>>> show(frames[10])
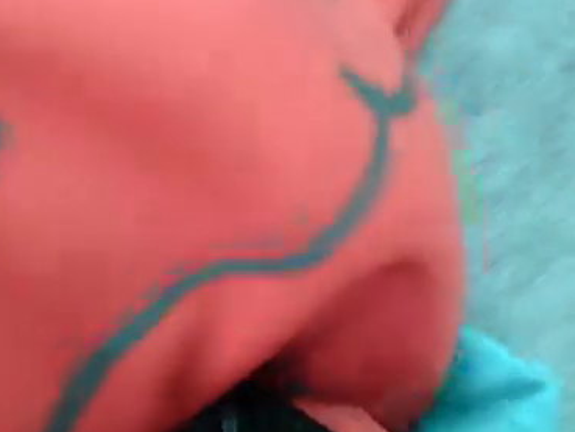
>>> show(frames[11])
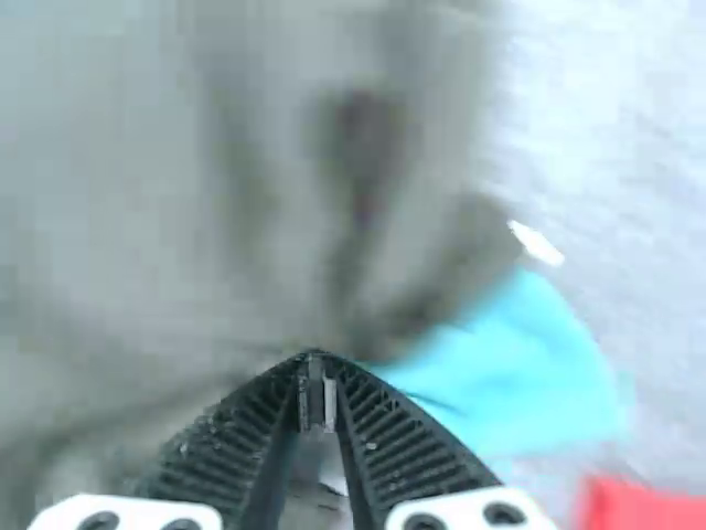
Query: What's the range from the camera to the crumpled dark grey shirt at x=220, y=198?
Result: Roughly 16.3 cm
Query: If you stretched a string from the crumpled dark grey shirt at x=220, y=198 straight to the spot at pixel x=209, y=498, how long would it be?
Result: Roughly 10.3 cm
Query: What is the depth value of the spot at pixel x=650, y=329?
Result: Roughly 17.9 cm
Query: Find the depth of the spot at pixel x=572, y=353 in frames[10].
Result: Roughly 13.4 cm
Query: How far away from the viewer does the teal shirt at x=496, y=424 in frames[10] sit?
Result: Roughly 12.4 cm
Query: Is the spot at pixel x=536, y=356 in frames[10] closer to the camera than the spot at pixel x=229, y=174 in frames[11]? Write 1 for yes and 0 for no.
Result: 1
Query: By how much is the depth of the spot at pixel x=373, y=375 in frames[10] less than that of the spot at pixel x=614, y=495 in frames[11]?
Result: 6.5 cm
